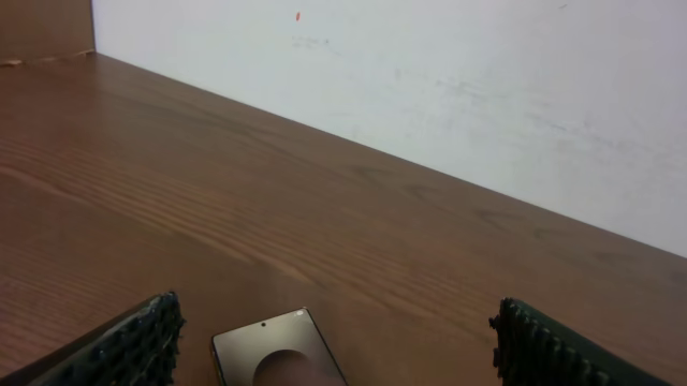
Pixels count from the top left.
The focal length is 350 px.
Input: Which way is the phone at (x=273, y=353) from the fingertips, left or right, and how far? Reply in plain English.
Output: That's 5.0 cm left.
Input: Advance the TCP 20 cm along its approach direction: would it remain short of the phone at (x=273, y=353)? (Y/N)
Output: N
